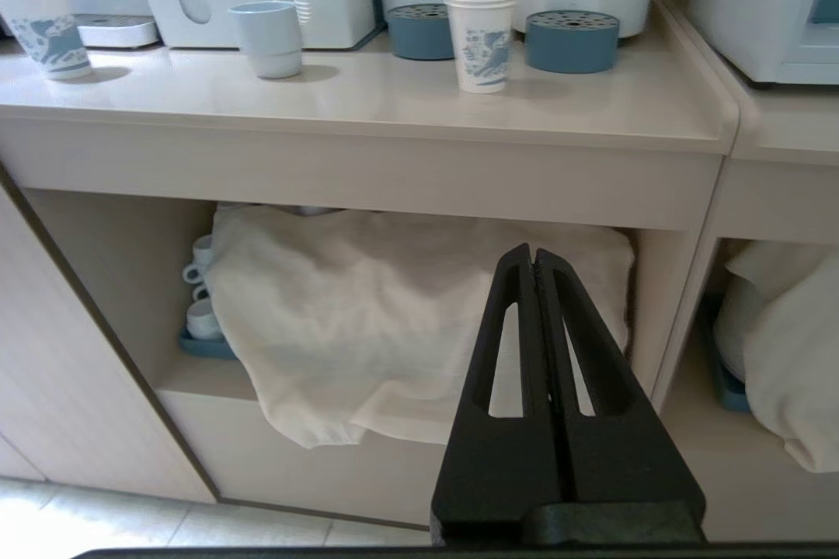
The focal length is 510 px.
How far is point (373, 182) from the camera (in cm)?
55.3
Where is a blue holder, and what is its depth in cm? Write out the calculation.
Location: (572, 36)
Endpoints: (525, 41), (617, 41)
Apparent size = 617 - 525 = 92 px
Actual size ≈ 11.4 cm
Distance from the camera = focal length × actual size / apparent size = 510 × 11.4 / 92 = 63.2 cm
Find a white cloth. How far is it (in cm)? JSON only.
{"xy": [349, 288], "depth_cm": 80.6}
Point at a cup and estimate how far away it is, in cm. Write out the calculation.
Location: (483, 60)
Endpoints: (454, 46), (510, 46)
Apparent size = 510 - 454 = 56 px
Actual size ≈ 6.0 cm
Distance from the camera = focal length × actual size / apparent size = 510 × 6.0 / 56 = 54.6 cm
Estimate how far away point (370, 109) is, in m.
0.54
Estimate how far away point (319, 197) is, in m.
0.57
